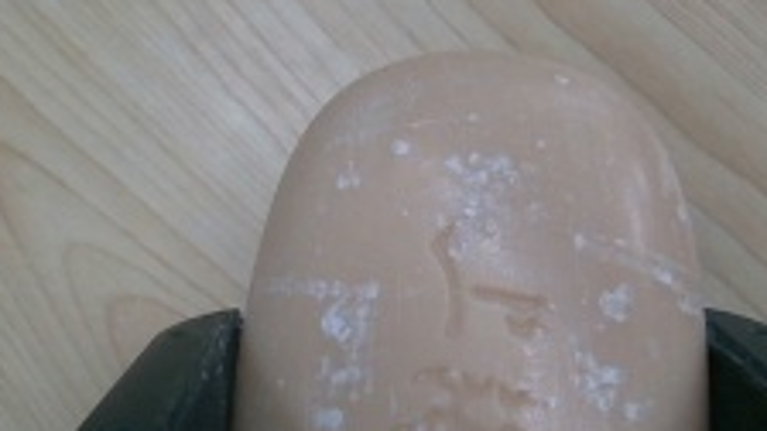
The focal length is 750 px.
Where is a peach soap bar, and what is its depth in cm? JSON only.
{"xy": [470, 412], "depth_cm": 6.8}
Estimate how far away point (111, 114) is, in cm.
15.7
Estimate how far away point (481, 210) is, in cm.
7.4
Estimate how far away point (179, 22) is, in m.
0.16
